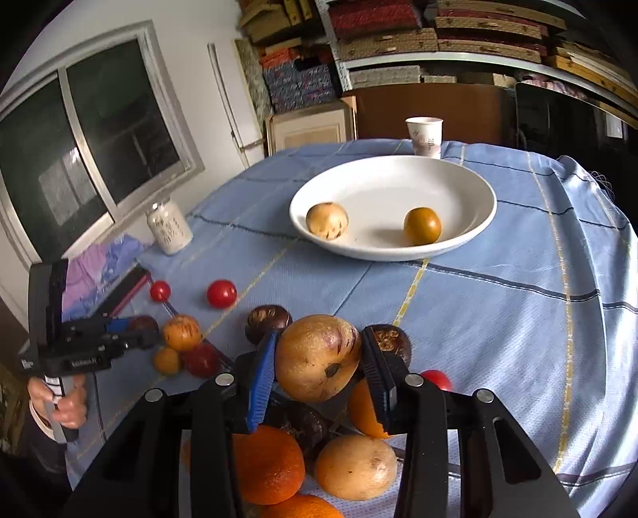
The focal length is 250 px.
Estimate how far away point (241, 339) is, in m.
0.209
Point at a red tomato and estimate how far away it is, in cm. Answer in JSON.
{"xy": [222, 292], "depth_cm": 23.2}
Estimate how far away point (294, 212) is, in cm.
28.4
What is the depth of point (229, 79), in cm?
112.8
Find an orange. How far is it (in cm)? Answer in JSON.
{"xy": [269, 459], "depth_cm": 8.4}
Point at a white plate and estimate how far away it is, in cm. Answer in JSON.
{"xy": [377, 189], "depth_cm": 34.5}
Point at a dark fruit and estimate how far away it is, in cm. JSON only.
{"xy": [266, 317], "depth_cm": 19.3}
